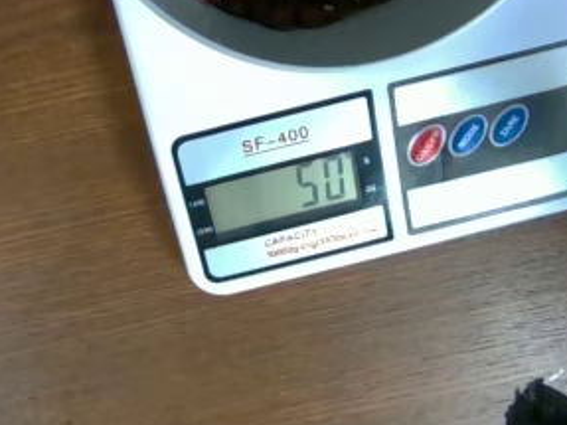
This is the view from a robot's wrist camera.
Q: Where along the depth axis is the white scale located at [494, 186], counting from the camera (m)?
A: About 0.234 m.
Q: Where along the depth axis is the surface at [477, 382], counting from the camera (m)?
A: About 0.275 m.
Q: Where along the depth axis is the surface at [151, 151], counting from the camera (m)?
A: About 0.230 m.
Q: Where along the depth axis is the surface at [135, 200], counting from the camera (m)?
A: About 0.234 m.
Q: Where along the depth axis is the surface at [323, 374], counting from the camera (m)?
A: About 0.264 m.
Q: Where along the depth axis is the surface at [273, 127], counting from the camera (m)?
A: About 0.212 m.
